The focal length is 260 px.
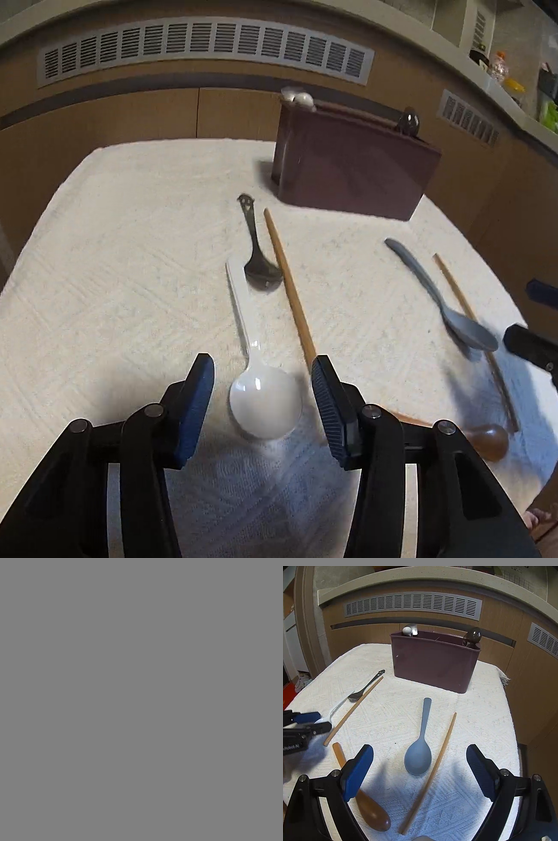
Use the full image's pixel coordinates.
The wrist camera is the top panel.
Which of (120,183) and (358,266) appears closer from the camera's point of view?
(358,266)

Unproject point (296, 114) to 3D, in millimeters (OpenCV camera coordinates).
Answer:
(18, -147, 202)

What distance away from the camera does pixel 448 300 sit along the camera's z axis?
8.48 inches

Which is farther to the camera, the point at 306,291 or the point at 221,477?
the point at 306,291

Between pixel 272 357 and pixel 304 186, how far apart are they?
6.94 inches

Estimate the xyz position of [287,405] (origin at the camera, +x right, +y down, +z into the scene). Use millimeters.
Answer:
(5, 63, 122)

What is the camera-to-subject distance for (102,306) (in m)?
0.144

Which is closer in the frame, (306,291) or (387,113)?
(306,291)

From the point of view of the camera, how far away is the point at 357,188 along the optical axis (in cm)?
26.2

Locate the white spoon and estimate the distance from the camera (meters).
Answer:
(265, 401), 0.121 meters

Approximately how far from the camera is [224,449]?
105 millimetres

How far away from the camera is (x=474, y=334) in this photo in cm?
17.5

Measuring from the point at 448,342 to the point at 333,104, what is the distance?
43.0 centimetres

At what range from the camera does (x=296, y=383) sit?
5.23 inches

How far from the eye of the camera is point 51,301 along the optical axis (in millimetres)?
135

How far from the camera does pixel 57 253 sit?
0.541 feet

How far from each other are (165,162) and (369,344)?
0.318m

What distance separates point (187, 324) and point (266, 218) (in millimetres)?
131
